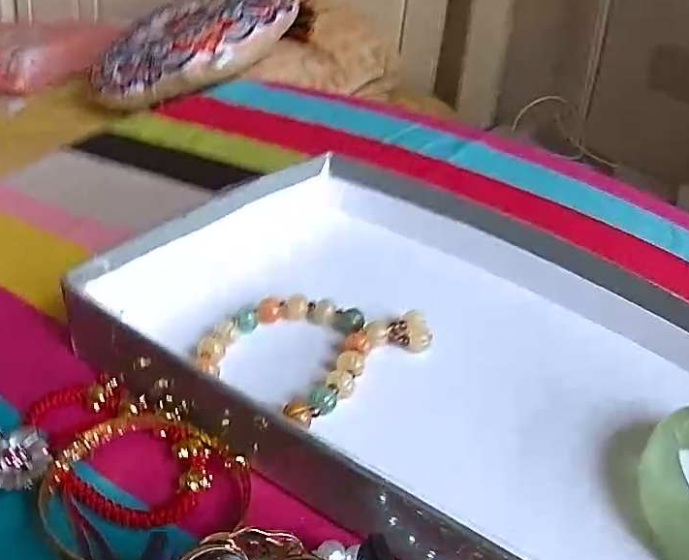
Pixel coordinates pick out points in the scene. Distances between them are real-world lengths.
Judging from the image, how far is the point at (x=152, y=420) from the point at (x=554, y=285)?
0.192 meters
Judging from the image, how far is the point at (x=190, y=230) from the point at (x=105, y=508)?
0.127 meters
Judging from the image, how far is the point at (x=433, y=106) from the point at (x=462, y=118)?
0.083 meters
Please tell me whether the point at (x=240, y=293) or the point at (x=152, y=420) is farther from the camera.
The point at (x=240, y=293)
